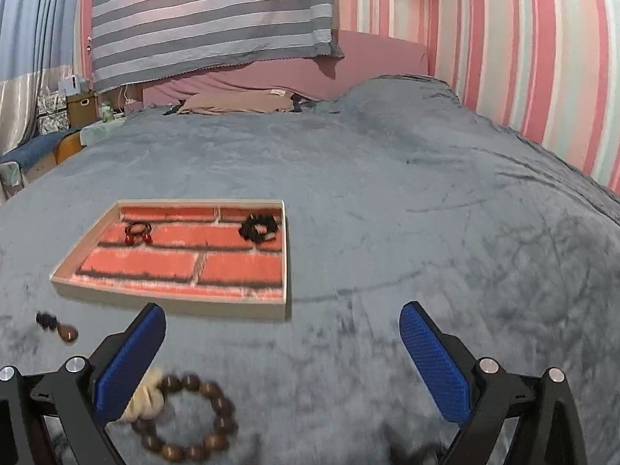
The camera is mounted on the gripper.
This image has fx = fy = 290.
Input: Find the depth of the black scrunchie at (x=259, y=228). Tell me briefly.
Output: Its depth is about 19.0 inches.
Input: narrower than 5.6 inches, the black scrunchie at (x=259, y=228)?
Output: Yep
